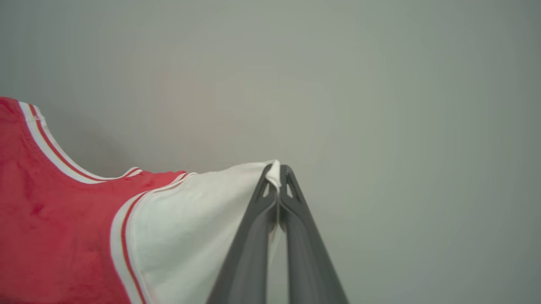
By my estimate, pixel (401, 255) is 33.2 cm from the camera.
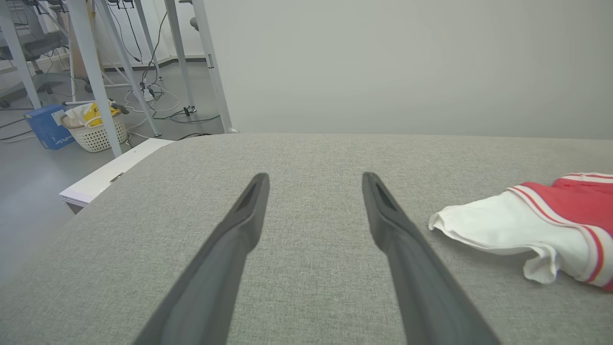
By my estimate, pixel (50, 309) is 18.4 cm from the camera.
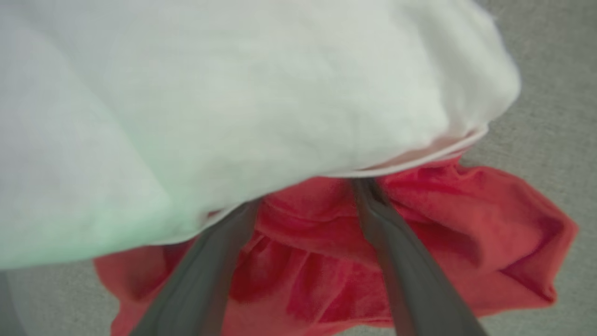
By my estimate, pixel (504, 136) is 8.1 cm from the camera.
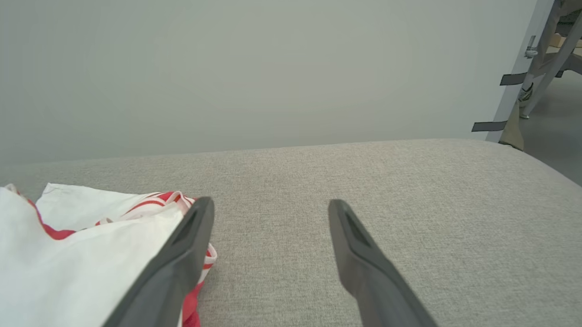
By my estimate, pixel (64, 137) is 58.6 cm from the camera.
